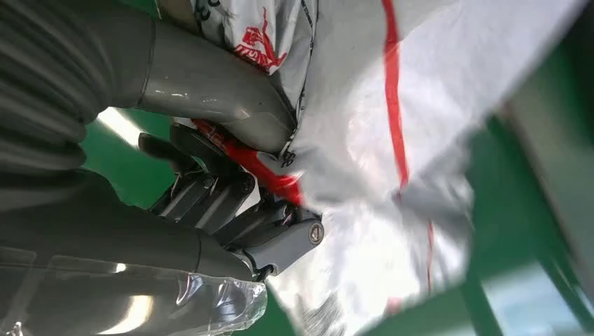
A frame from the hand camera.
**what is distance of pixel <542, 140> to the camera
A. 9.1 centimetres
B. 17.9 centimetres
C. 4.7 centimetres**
B

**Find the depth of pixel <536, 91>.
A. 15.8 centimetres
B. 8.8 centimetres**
A

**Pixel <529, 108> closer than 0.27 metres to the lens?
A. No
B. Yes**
B

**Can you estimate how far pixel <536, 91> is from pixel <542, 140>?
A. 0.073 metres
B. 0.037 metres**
B

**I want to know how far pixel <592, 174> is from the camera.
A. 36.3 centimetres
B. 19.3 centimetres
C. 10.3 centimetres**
B

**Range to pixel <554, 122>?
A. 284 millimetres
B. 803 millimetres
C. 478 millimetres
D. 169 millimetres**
D

